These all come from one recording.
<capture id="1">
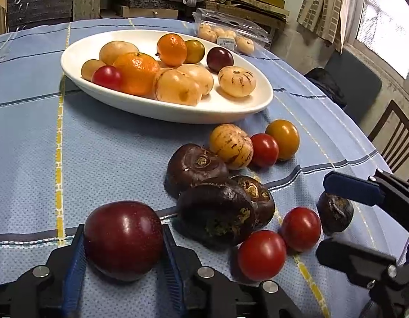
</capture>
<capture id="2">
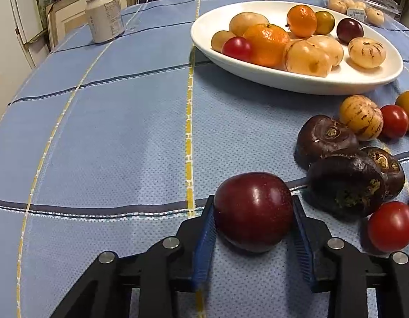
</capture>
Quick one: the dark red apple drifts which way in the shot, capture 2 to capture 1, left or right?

left

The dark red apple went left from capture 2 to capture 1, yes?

yes

